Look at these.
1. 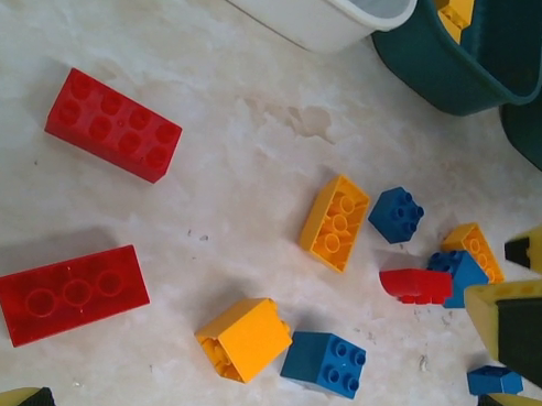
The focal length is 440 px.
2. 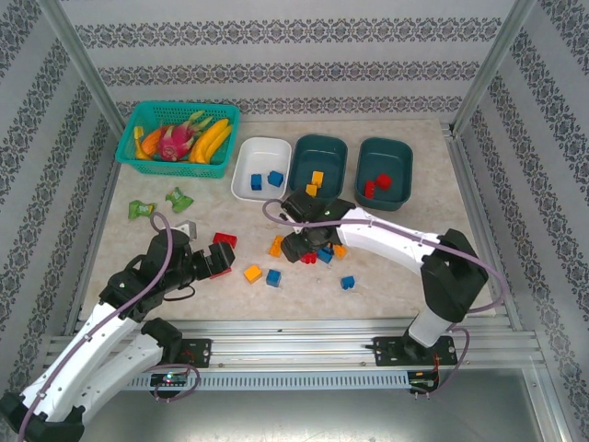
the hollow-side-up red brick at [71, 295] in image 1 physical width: 3.1 centimetres
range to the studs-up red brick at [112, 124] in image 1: 22.5 centimetres
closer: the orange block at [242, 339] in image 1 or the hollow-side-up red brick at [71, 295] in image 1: the hollow-side-up red brick
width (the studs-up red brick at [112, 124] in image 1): 3.5 centimetres
